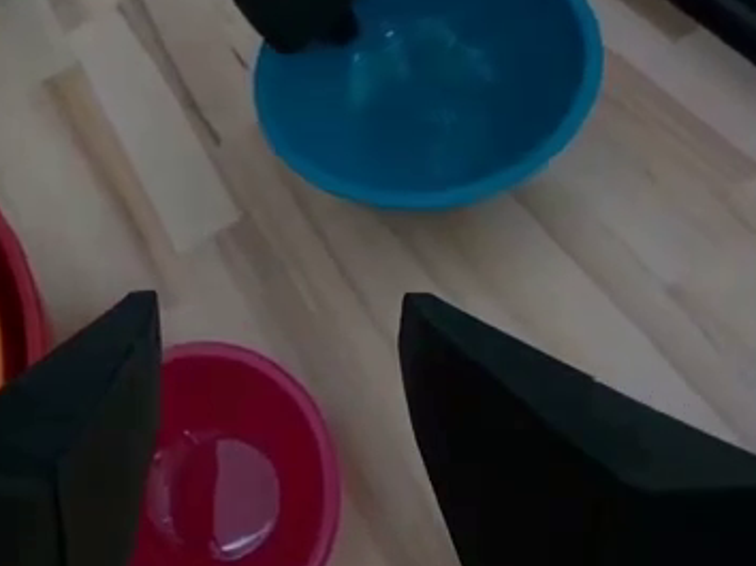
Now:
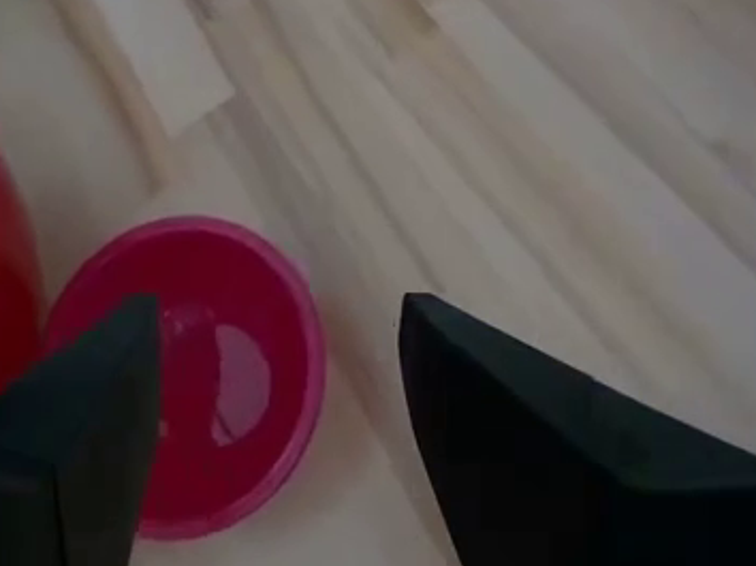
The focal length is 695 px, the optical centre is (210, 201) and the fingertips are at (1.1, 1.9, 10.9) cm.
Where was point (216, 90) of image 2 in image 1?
[223, 213]
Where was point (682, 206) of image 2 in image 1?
[646, 343]
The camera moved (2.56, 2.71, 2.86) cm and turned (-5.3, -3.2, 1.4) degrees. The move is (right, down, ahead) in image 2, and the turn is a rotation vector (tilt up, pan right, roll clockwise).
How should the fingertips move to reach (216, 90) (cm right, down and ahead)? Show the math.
In image 1: (223, 213)
Lens distortion: small
Without the rotation = (223, 213) rotated by (5.3, 3.2, -1.4) degrees = (262, 148)
Shift in y = 148 - 90 = 58 px
Pixels from centre = 148 - 201 = -53 px
Depth = (focal length * move down - pixels from centre * move ahead) / shift = (695 * 2.71 - (-53) * 2.86) / 58 = (1883.45 - (-151.58)) / 58 = 2035.03 / 58 = 35.1 cm
Right of the camera = (x - centre x) * depth / focal length = (216 - 210) * 35.1 / 695 = 0.3 cm
Down from the camera = (y - centre y) * depth / focal length = (90 - 201) * 35.1 / 695 = -5.6 cm
Offset = (right, down, depth) - fingertips = (0.3, -5.6, 35.1) - (1.1, 1.9, 10.9) = (-0.8, -7.5, 24.2) cm
Is that point where the fingertips would close? no
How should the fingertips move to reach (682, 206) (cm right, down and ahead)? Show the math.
In image 1: (646, 343)
Lens distortion: small
Without the rotation = (646, 343) rotated by (5.3, 3.2, -1.4) degrees = (698, 270)
Shift in y = 270 - 206 = 64 px
Pixels from centre = 270 - 201 = 69 px
Depth = (focal length * move down - pixels from centre * move ahead) / shift = (695 * 2.71 - 69 * 2.86) / 64 = (1883.45 - 197.34) / 64 = 1686.11 / 64 = 26.3 cm
Right of the camera ~ 18.1 cm
Down from the camera ~ 0.2 cm
Offset = (right, down, depth) - fingertips = (18.1, 0.2, 26.3) - (1.1, 1.9, 10.9) = (17.0, -1.7, 15.4) cm
Is that point where the fingertips would close? no
